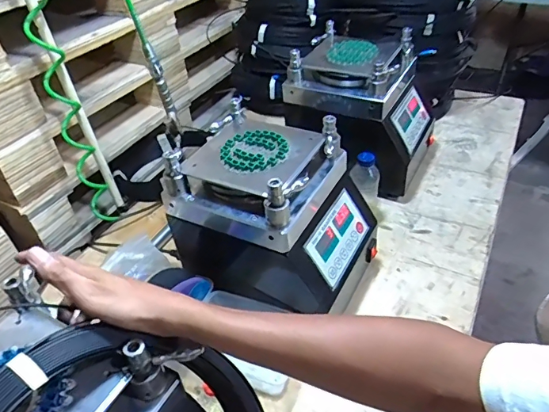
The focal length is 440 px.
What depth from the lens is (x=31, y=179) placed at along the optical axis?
0.90m

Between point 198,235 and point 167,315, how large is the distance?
0.33m

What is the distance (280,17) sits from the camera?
46.50 inches

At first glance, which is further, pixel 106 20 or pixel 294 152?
pixel 106 20

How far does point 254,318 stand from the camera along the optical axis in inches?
15.38

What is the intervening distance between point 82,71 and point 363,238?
83.1 cm

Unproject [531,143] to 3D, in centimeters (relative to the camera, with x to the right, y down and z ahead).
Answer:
(145.2, -35.6, 250.4)

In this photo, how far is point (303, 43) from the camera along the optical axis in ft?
3.79

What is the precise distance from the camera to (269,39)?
1.20m

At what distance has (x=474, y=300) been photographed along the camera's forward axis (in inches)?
30.23

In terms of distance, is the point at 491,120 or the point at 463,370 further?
the point at 491,120

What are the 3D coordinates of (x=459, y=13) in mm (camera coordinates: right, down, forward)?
(420, -435, 1002)

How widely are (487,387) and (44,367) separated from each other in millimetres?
348

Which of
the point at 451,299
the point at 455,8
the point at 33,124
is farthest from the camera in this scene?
the point at 455,8

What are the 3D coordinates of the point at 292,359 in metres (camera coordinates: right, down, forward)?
(0.015, 0.130, 0.375)

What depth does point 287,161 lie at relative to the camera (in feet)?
2.15

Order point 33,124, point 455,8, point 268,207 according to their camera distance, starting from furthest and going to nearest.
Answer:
point 455,8 → point 33,124 → point 268,207

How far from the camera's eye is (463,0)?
993 millimetres

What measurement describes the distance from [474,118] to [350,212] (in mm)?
707

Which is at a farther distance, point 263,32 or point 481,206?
point 263,32

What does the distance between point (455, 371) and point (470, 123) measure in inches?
40.58

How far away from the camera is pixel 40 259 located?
399 mm

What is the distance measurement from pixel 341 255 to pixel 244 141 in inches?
9.29
